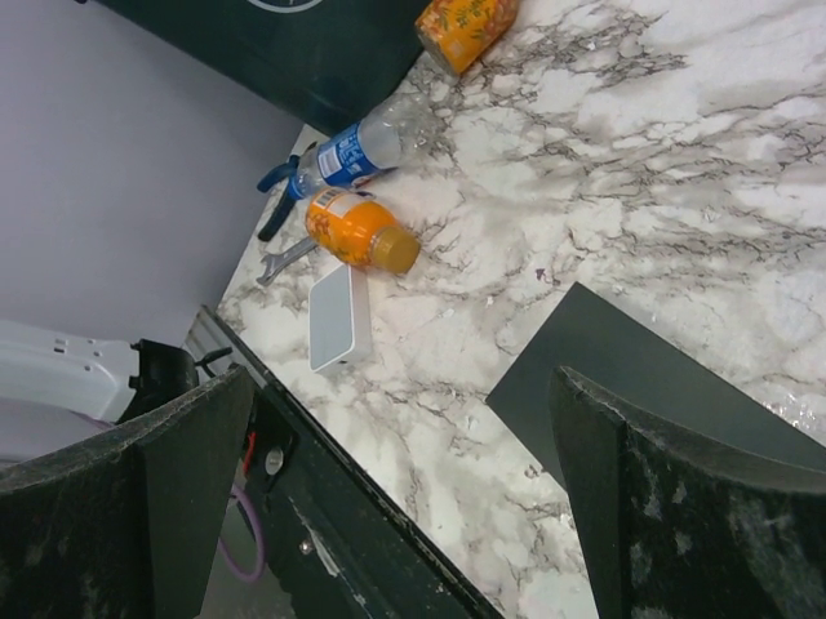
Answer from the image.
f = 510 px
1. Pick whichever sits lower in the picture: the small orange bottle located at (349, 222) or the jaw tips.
The jaw tips
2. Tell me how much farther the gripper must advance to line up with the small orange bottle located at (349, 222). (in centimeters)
28.2 cm
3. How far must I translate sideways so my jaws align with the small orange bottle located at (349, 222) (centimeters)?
Left by 5.5 cm
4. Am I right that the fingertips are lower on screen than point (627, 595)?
No
